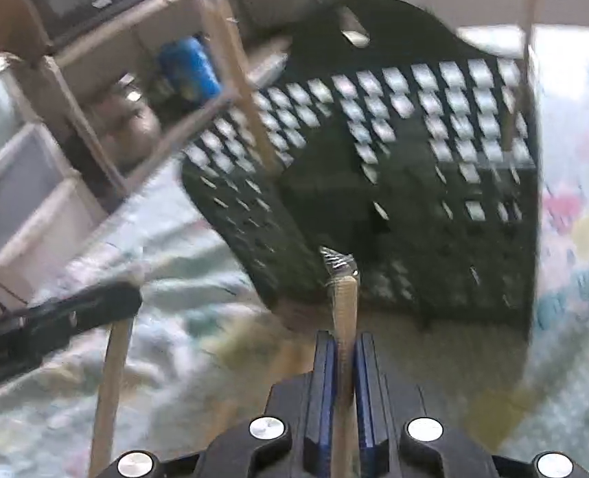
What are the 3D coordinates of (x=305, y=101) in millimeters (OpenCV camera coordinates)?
(5, -77, 228)

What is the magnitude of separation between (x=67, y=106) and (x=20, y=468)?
2.563ft

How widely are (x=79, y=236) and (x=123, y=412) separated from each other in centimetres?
76.2

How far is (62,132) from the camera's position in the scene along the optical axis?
0.873 meters

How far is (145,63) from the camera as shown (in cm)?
136.2

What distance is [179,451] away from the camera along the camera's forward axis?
0.742 ft

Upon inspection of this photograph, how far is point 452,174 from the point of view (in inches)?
5.76

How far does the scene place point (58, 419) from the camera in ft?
0.930

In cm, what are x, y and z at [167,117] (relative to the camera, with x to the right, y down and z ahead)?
(-38.7, -36.0, 118.8)

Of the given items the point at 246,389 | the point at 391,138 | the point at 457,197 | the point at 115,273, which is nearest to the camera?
the point at 457,197

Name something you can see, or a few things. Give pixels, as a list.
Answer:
- dark green lattice basket (417,149)

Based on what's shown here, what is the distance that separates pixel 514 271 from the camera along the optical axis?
0.167 metres

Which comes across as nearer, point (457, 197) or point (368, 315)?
point (457, 197)

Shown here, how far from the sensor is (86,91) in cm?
119.0

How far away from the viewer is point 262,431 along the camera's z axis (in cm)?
7.5

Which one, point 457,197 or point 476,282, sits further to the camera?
point 476,282

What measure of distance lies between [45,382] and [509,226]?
1.235 feet

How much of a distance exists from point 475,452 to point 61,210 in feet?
3.201
